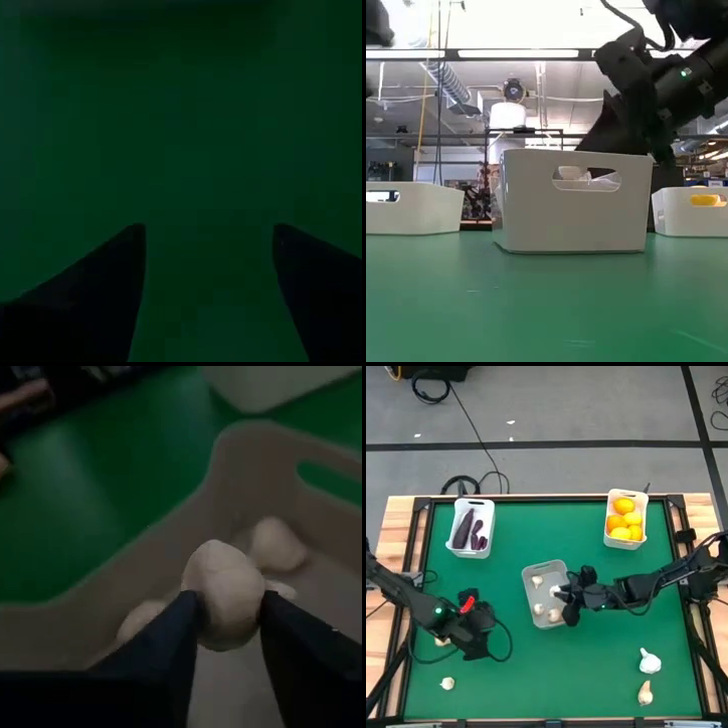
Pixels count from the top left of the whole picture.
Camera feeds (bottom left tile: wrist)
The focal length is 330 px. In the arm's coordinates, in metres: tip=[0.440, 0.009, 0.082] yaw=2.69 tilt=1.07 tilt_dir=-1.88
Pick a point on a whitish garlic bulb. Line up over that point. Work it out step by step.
Whitish garlic bulb: pixel (222, 603)
Going straight down, the gripper lands at: (231, 604)
Gap right in the picture: about -0.001 m
Gap up in the picture: about -0.006 m
Picture right, in the arm's axes = (cos(yaw), sin(yaw)) = (cos(2.69), sin(2.69)) = (-0.900, 0.436)
Picture up, in the arm's axes = (-sin(yaw), cos(yaw)) = (-0.436, -0.900)
Move = gap right * picture right + gap up * picture up = -0.001 * (-0.900, 0.436) + (-0.006) * (-0.436, -0.900) = (0.004, 0.005) m
New position = tip + move = (0.440, 0.009) + (0.004, 0.005) = (0.444, 0.014) m
Length of the move = sqrt(0.004^2 + 0.005^2) = 0.006 m
Lined up before moving (within 0.02 m)? 0.006 < 0.02, so yes
